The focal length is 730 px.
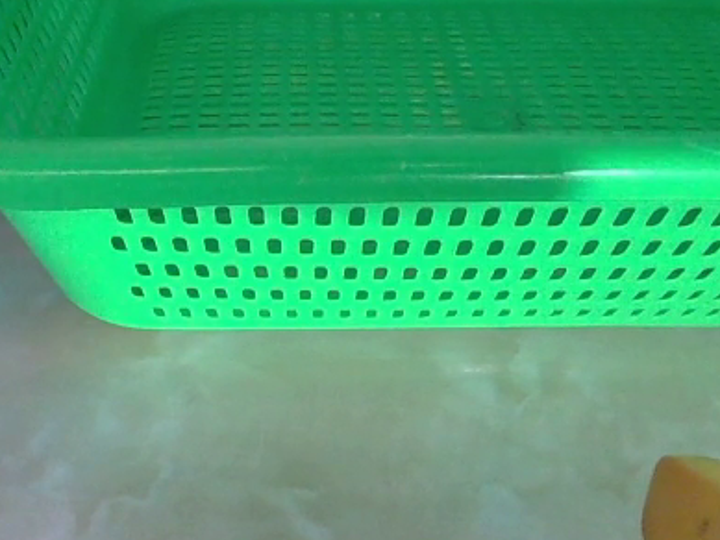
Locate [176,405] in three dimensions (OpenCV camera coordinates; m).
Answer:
(-0.051, 0.038, 0.201)

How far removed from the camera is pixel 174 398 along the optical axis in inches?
7.97

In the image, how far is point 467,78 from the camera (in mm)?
305

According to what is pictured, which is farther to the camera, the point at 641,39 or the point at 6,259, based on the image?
the point at 641,39

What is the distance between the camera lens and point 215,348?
215 mm

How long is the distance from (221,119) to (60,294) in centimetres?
9.5

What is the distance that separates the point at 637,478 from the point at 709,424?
29 mm

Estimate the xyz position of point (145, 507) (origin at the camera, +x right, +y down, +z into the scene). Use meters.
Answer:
(-0.054, 0.060, 0.182)

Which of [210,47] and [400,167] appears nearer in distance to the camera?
[400,167]

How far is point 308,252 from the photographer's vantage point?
0.170 metres

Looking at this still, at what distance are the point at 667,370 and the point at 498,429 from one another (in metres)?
0.056

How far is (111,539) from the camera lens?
0.176m

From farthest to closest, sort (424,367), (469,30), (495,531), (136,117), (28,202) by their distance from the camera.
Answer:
(469,30)
(136,117)
(424,367)
(495,531)
(28,202)

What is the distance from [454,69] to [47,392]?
8.10 inches

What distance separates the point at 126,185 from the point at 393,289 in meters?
0.082

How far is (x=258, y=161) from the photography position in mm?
126

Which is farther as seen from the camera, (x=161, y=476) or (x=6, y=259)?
(x=6, y=259)

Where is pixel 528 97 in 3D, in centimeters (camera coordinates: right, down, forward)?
(6.8, -7.0, 29.9)

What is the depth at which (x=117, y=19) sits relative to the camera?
0.297 m

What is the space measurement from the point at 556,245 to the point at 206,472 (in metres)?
0.104

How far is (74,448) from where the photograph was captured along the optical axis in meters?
0.190

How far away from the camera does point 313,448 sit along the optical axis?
0.197 meters

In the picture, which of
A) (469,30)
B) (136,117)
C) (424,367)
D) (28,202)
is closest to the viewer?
(28,202)
